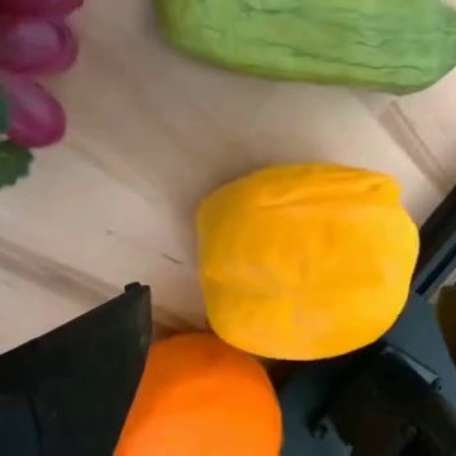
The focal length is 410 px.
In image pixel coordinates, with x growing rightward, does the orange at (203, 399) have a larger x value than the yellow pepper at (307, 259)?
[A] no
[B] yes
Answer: A
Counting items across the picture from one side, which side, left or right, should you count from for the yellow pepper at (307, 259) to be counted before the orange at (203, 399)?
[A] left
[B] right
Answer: B
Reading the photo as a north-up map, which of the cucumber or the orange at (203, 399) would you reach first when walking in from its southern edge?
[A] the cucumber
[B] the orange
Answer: B
